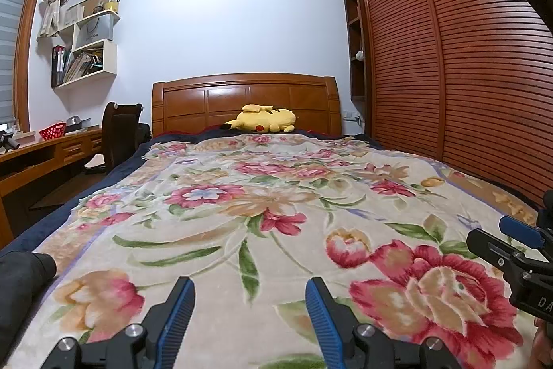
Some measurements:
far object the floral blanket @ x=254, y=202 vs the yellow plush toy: the yellow plush toy
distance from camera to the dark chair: 4 feet
